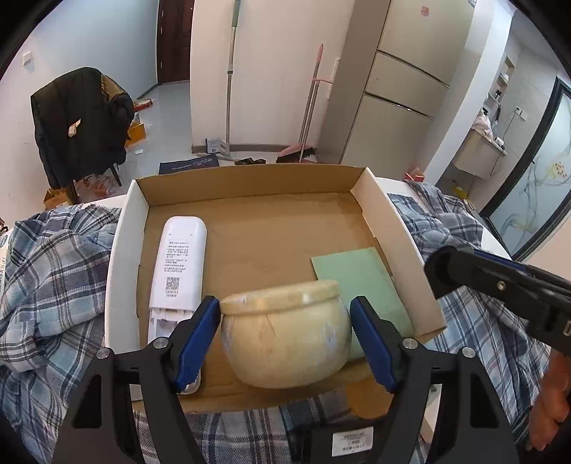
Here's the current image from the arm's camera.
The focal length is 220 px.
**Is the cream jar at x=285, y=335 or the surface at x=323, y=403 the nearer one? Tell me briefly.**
The cream jar at x=285, y=335, I think.

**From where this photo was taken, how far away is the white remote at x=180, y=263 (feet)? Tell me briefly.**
The camera is 0.5 feet from the white remote at x=180, y=263.

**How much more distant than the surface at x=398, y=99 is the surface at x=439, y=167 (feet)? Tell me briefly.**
1.6 feet farther.

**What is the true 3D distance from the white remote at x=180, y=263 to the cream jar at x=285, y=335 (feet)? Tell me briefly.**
It comes to 0.4 feet.

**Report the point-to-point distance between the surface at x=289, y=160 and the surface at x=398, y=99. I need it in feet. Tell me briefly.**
It comes to 2.7 feet.

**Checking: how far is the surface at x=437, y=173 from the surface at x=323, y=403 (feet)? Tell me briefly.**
About 6.2 feet, straight-line.

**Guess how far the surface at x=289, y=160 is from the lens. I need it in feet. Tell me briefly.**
Roughly 4.7 feet from the viewpoint.

